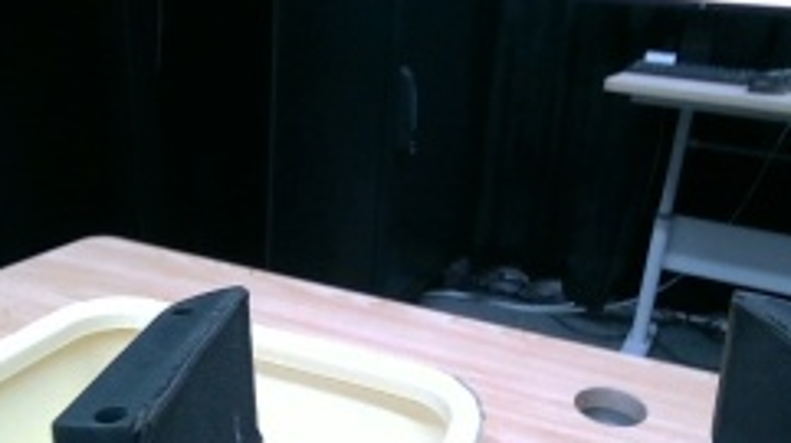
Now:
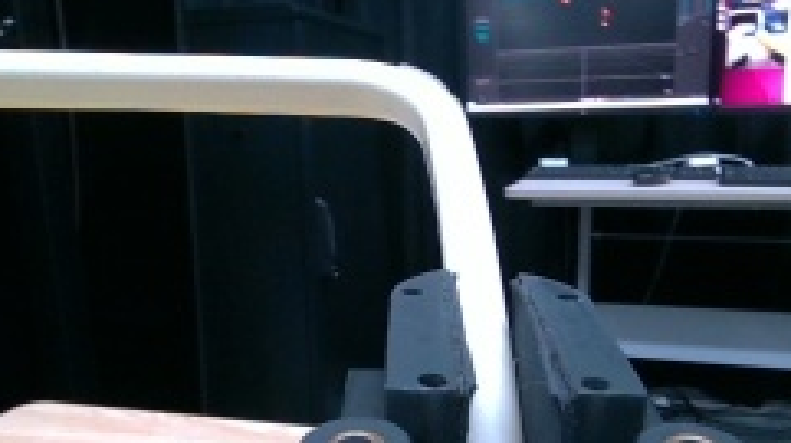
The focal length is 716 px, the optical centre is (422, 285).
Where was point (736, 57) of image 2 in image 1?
out of view
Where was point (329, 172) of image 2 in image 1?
[419, 39]
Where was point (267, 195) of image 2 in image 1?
[352, 56]
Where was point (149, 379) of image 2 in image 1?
[216, 231]
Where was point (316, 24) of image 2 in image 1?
out of view
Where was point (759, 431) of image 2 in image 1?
out of view
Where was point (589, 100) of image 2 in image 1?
out of view
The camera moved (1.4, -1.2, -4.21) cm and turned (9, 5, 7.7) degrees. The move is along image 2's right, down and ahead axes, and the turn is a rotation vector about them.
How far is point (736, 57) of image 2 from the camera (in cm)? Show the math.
Match in image 1: out of view, so can't triangulate
Estimated depth: about 165.8 cm
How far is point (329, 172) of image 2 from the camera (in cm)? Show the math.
Match in image 1: (419, 39)
Lens distortion: small
With the camera's turn undone = (419, 39) rotated by (-9, -5, -7.7) degrees = (333, 165)
Disparity in y = 165 - 172 = -7 px, too small to triangulate
Estimated depth: about 175.5 cm
